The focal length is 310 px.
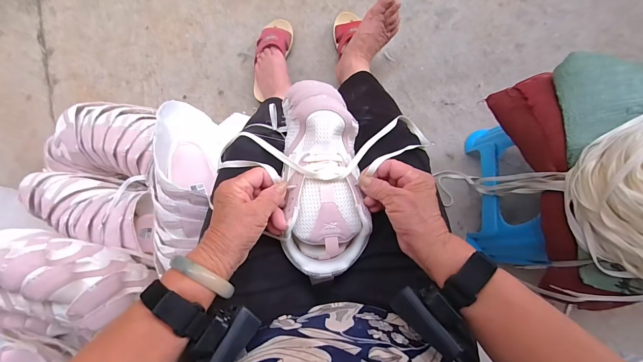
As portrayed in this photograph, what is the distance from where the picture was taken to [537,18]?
791 millimetres

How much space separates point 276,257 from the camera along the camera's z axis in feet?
1.230

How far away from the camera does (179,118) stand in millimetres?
532

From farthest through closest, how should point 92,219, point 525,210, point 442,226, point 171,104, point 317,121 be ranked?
point 525,210, point 92,219, point 171,104, point 317,121, point 442,226

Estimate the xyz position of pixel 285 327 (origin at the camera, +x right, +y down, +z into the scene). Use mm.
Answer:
(-37, 151, 316)

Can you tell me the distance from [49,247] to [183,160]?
25.3 centimetres

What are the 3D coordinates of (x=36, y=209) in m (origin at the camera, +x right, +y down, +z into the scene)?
(-0.597, 0.059, 0.639)

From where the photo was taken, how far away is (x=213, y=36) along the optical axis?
0.810 meters

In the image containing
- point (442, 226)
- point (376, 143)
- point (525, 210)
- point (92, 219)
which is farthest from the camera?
point (525, 210)

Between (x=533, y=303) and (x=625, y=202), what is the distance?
0.229 metres

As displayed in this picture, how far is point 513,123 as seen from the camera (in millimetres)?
503

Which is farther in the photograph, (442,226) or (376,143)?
(376,143)

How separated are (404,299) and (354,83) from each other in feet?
1.433

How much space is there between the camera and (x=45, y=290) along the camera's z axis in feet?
1.466

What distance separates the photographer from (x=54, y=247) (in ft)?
1.661

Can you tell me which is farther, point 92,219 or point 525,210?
point 525,210

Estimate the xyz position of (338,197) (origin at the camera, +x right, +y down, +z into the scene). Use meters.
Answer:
(0.019, 0.019, 0.356)

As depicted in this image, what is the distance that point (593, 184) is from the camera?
0.390 metres

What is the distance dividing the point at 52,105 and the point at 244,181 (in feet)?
2.667

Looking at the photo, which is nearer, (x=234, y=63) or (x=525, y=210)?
(x=525, y=210)

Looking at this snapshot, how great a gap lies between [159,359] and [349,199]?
23.3 cm

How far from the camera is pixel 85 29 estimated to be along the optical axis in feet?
2.706

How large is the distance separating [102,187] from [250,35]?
514 millimetres
